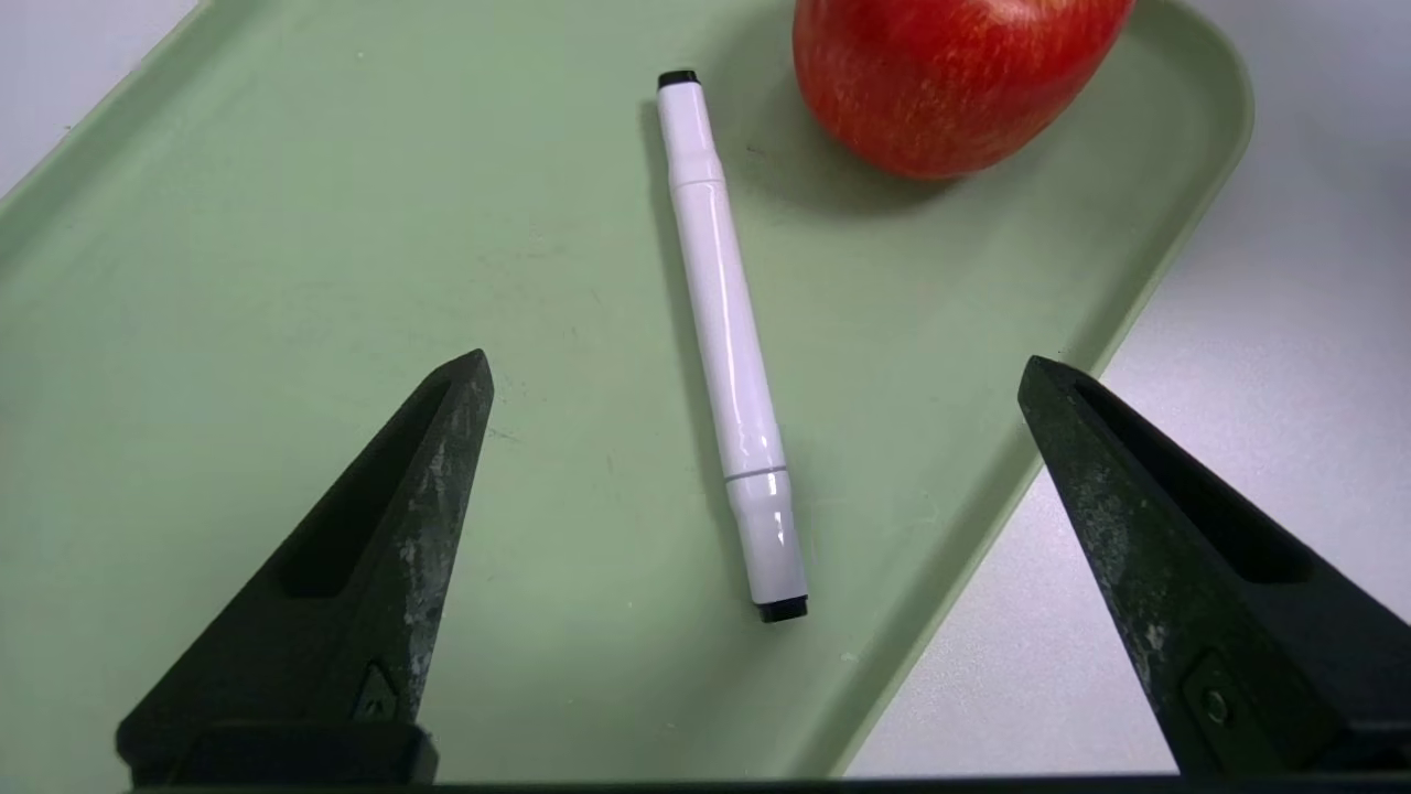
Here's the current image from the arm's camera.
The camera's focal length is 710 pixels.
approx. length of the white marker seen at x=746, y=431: 150 mm
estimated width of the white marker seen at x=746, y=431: 15 mm
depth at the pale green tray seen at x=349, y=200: 206 mm
